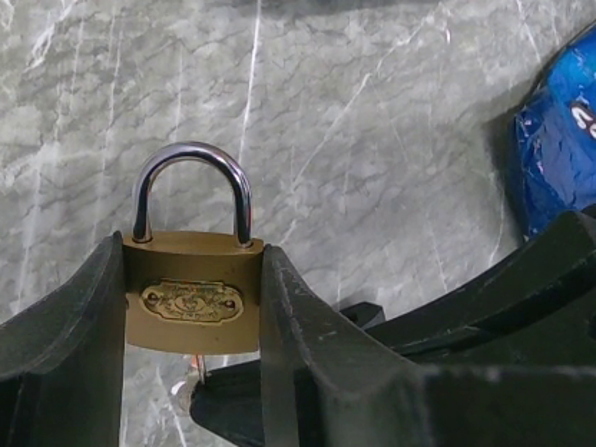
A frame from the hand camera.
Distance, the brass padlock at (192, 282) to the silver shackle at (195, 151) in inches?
1.3in
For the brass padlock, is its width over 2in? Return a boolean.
false
